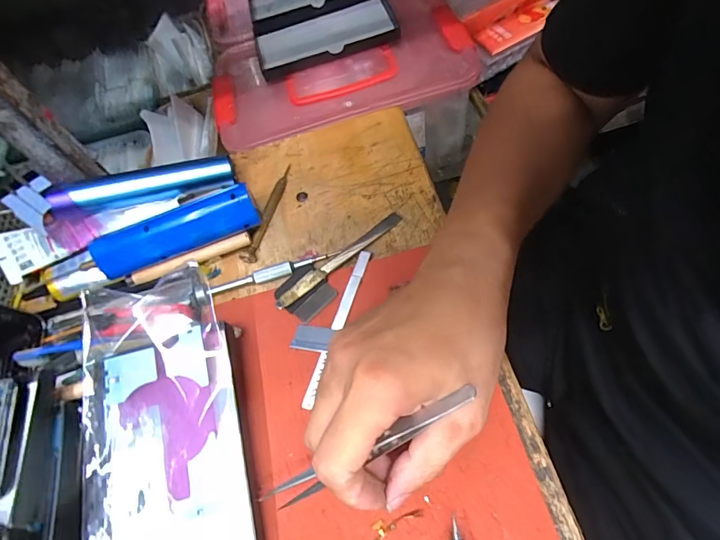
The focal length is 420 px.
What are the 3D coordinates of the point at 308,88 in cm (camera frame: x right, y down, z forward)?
(-5.9, -21.1, 48.9)

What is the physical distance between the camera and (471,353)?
20.5 centimetres

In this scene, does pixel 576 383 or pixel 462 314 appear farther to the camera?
pixel 576 383

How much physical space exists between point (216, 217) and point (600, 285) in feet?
1.141

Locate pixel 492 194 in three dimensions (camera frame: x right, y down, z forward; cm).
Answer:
(8.3, -4.7, 26.4)

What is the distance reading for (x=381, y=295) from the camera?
1.054ft

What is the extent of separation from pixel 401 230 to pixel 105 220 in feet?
0.847

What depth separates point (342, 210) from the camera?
1.214 ft

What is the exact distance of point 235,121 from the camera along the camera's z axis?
1.618 ft

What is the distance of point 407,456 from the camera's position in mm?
216

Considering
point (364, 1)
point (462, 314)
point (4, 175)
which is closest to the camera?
point (462, 314)

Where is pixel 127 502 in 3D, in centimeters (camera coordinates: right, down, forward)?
(-14.1, 14.0, 25.5)

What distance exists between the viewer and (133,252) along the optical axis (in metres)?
0.323

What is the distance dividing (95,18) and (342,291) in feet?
1.980

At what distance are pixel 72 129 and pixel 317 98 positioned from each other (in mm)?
373

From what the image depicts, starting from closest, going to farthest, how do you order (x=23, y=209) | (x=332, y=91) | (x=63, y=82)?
(x=23, y=209) < (x=332, y=91) < (x=63, y=82)

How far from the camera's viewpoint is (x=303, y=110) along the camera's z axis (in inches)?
18.86

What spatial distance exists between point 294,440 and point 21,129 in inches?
12.15

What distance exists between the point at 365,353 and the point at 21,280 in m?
0.330

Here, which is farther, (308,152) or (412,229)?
(308,152)

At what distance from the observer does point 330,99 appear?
48.1 centimetres

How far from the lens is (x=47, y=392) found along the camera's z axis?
0.933ft
